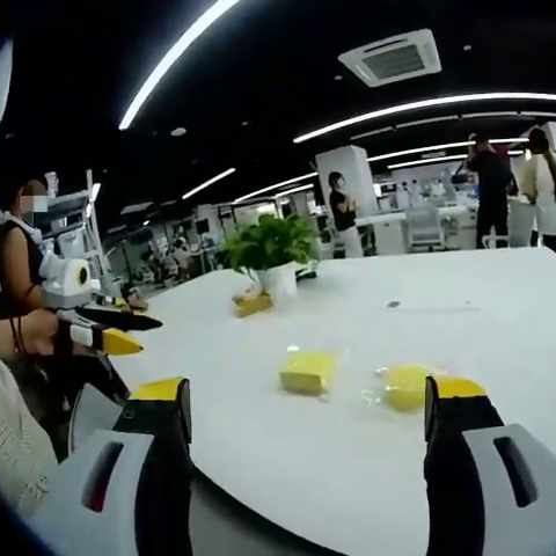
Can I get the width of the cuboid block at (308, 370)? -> around 92 mm
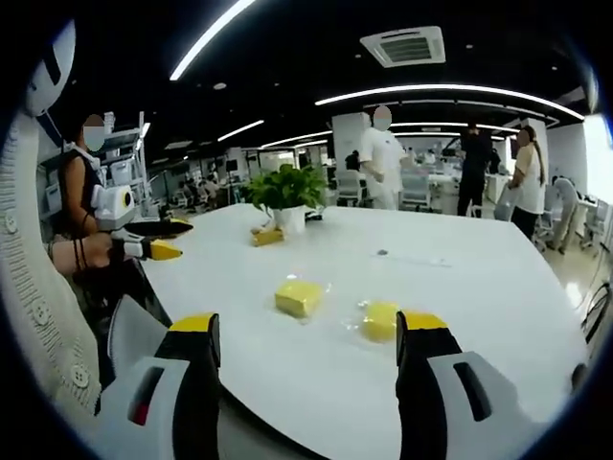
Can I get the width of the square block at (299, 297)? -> around 98 mm
